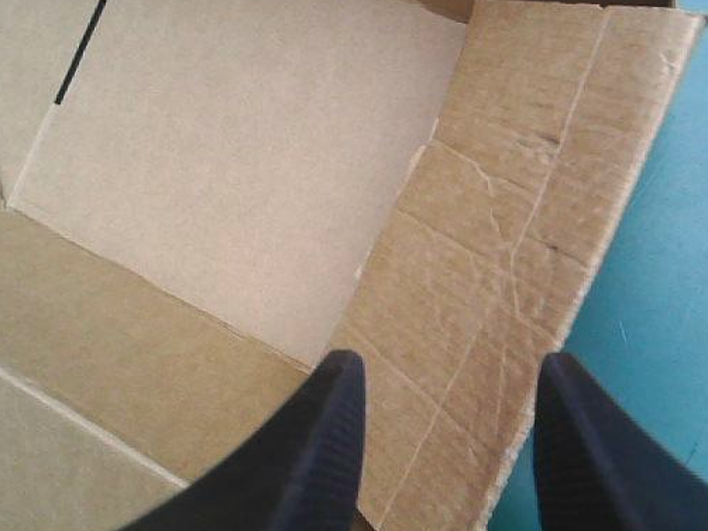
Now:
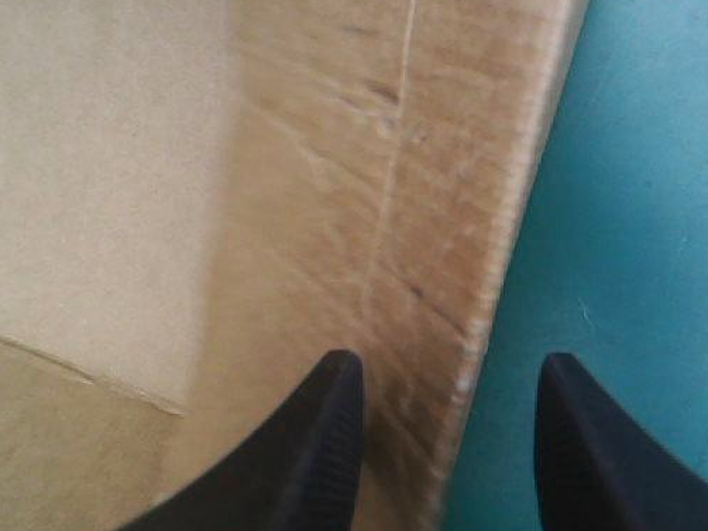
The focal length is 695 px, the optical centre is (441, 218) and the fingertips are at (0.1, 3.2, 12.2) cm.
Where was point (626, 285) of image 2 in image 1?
[655, 315]
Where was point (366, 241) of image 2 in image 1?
[519, 223]
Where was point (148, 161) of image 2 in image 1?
[320, 184]
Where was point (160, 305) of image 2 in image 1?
[305, 288]
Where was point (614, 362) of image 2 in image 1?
[637, 368]
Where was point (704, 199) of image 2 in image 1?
out of view
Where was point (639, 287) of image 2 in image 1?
[664, 317]
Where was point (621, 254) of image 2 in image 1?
[654, 292]
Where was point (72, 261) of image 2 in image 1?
[245, 248]
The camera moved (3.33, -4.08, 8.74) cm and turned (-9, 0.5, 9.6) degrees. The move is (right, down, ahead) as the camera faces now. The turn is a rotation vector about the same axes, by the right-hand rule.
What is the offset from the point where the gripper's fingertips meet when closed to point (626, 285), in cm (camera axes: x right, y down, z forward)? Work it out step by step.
Same point in image 1: (655, 315)
Lens distortion: small
Without the rotation = (655, 315) rotated by (9, -0.5, -9.6) degrees = (651, 169)
Disparity in y = 169 − 285 = -116 px
Pixels from centre = 169 − 218 = -49 px
Depth = (focal length × move down − pixels from centre × move ahead) ÷ disparity = (695 × (-4.08) − (-49) × 8.74) ÷ (-116) = (-2835.6 − (-428.26)) ÷ (-116) = -2407.34 ÷ (-116) = 20.8 cm
Right of the camera = (x − centre x) × depth ÷ focal length = (626 − 441) × 20.8 ÷ 695 = 5.5 cm
Down from the camera = (y − centre y) × depth ÷ focal length = (285 − 218) × 20.8 ÷ 695 = 2.0 cm
From the fingertips = (right, down, depth) − fingertips = (5.5, 2.0, 20.8) − (0.1, 3.2, 12.2) = (5.4, -1.2, 8.6) cm
Between the fingers? no
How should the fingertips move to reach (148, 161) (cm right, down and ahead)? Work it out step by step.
Same point in image 1: (320, 184)
Lens distortion: small
Without the rotation = (320, 184) rotated by (9, -0.5, -9.6) degrees = (298, 95)
Disparity in x = 298 − 148 = 150 px
Pixels from centre = 298 − 441 = -143 px
Depth = (focal length × move right − pixels from centre × move ahead) ÷ disparity = (695 × 3.33 − (-143) × 8.74) ÷ 150 = (2314.35 − (-1249.82)) ÷ 150 = 3564.17 ÷ 150 = 23.8 cm
Right of the camera = (x − centre x) × depth ÷ focal length = (148 − 441) × 23.8 ÷ 695 = -10.0 cm
Down from the camera = (y − centre y) × depth ÷ focal length = (161 − 218) × 23.8 ÷ 695 = -2.0 cm
From the fingertips = (right, down, depth) − fingertips = (-10.0, -2.0, 23.8) − (0.1, 3.2, 12.2) = (-10.1, -5.2, 11.6) cm
Between the fingers? no
